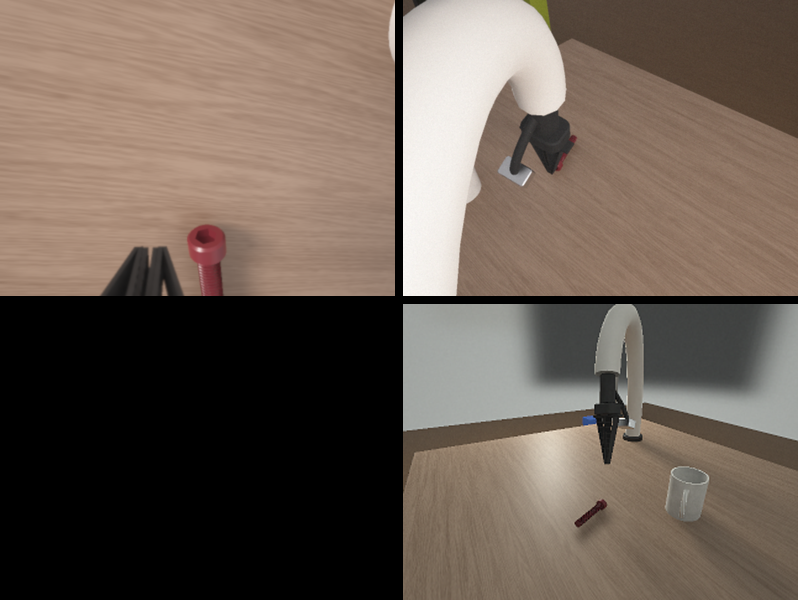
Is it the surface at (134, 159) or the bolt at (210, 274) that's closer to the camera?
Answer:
the surface at (134, 159)
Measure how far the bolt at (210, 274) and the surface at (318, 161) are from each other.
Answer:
10.5 cm
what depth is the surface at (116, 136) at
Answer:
17.1 cm
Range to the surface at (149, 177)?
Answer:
18.8 cm
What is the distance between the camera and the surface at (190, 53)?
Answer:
16.3 cm
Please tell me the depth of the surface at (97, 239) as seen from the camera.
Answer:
19.7 cm
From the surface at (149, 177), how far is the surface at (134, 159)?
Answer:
1.6 cm
